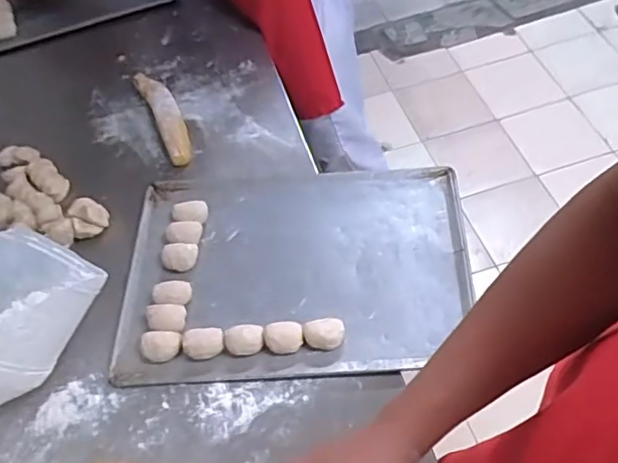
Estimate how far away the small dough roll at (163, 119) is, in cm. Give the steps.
Opposite edges: (140, 72), (185, 166)
True size ~ 17.2 cm
Size in pixels = sqrt((185 - 140)**2 + (166 - 72)**2) = 104 px
Focal length ~ 580 px
Distance from the camera = focal length * true size / size in pixels = 580 * 17.2 / 104 = 95.9 cm
